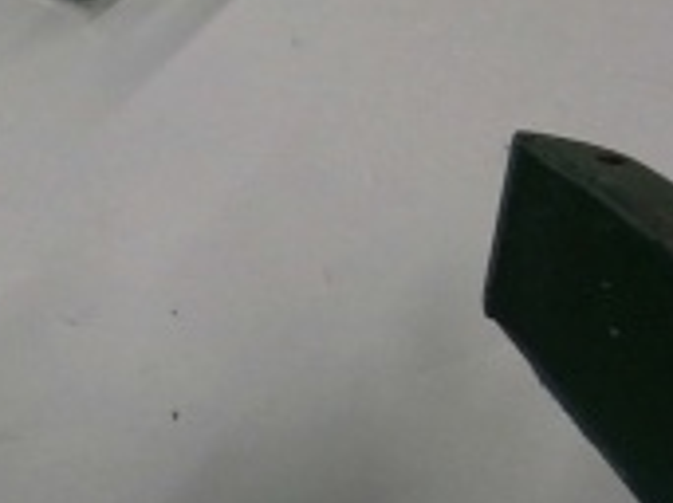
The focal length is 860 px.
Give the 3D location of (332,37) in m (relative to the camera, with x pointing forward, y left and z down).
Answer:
(0.186, 0.002, -0.046)

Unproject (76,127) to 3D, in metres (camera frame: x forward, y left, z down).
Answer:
(0.175, 0.055, -0.026)

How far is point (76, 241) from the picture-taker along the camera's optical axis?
0.16m

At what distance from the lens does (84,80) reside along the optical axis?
184 mm

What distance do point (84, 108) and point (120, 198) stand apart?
29 mm

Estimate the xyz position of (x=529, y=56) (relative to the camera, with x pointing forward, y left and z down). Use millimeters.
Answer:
(179, -36, -38)

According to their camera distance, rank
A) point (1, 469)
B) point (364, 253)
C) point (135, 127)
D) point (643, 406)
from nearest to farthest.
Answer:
point (643, 406) → point (1, 469) → point (364, 253) → point (135, 127)

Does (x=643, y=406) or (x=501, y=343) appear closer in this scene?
(x=643, y=406)

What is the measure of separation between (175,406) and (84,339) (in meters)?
0.02

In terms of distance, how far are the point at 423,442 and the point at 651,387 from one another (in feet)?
0.15

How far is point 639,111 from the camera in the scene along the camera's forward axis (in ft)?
0.55

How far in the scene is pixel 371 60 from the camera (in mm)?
181

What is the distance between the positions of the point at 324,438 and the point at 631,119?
83mm

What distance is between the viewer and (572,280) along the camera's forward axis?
3.95 inches

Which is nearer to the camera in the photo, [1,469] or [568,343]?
[568,343]

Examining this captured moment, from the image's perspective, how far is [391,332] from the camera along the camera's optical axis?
143 mm

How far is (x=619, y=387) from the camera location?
0.311ft

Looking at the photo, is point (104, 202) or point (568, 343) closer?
point (568, 343)

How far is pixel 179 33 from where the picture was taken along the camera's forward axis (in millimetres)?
191

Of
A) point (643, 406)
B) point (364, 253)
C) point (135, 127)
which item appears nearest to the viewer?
point (643, 406)

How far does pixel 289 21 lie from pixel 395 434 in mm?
99

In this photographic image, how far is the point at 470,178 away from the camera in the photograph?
0.16 meters

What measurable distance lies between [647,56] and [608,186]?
89 mm
